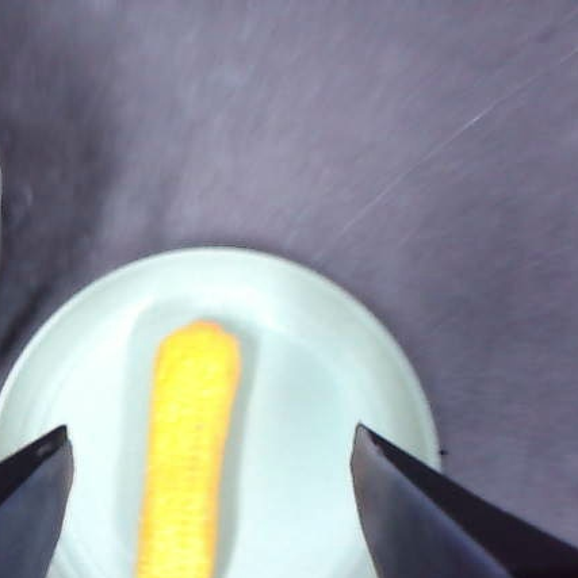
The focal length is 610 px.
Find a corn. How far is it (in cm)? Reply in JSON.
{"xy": [198, 358], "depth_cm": 26.6}
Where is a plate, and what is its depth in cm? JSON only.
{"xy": [325, 368], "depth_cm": 29.7}
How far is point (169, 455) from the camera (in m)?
0.256
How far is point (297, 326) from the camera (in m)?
0.299
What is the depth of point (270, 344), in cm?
30.1
